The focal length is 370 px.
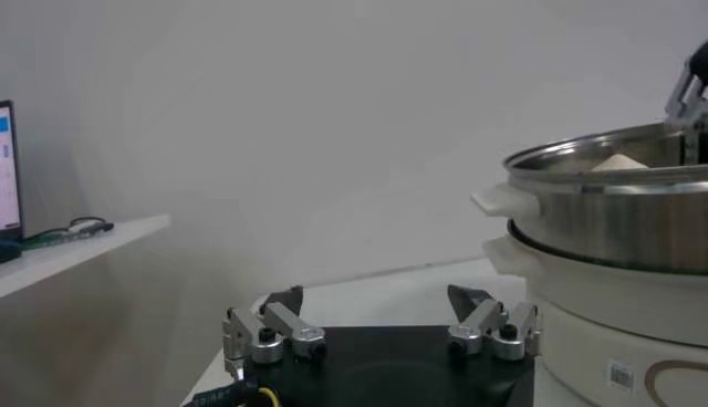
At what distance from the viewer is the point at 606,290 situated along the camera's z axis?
269mm

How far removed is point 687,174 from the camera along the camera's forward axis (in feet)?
0.721

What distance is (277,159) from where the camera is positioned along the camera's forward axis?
27.11 inches

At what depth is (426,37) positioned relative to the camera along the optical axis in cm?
63.3

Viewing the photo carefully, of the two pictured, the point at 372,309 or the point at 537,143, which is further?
the point at 537,143

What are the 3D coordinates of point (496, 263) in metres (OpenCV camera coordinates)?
(0.134, 0.051, 0.343)

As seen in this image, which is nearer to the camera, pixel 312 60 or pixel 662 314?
pixel 662 314

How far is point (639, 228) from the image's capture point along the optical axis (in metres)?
0.241

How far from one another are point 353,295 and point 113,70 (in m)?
0.605

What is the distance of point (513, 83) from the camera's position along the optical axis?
2.103 feet

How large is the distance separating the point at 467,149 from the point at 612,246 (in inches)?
17.11

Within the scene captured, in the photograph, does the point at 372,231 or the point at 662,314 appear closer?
the point at 662,314

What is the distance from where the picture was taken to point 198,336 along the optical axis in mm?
775

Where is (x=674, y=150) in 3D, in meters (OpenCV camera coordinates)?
(0.375, -0.069, 0.423)

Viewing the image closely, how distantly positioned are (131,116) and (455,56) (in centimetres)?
60.7

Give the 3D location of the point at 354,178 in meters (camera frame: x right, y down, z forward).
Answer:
(0.001, -0.058, 0.690)

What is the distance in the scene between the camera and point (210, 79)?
664 millimetres

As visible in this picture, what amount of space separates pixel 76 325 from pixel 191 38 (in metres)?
0.649

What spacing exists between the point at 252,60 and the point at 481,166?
1.507ft

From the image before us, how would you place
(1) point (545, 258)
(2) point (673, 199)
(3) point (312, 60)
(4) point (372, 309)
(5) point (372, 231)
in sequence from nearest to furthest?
(2) point (673, 199), (1) point (545, 258), (4) point (372, 309), (3) point (312, 60), (5) point (372, 231)

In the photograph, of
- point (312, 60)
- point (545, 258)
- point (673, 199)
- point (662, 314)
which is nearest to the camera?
point (673, 199)

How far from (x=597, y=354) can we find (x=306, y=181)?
0.524 meters

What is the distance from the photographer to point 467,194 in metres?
0.687
